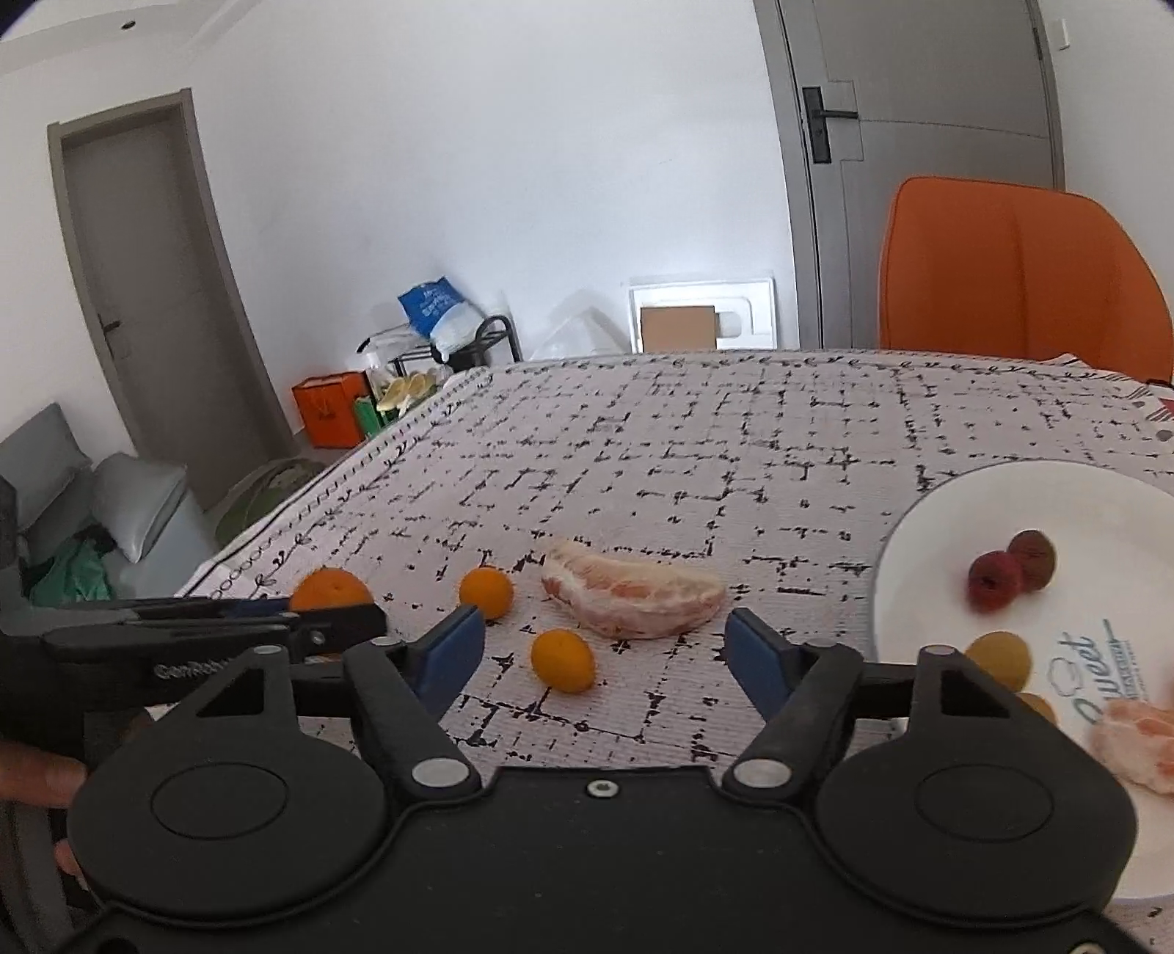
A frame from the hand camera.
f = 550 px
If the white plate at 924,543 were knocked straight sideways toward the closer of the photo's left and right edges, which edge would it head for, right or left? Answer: right
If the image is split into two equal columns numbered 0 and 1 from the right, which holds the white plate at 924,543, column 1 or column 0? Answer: column 0
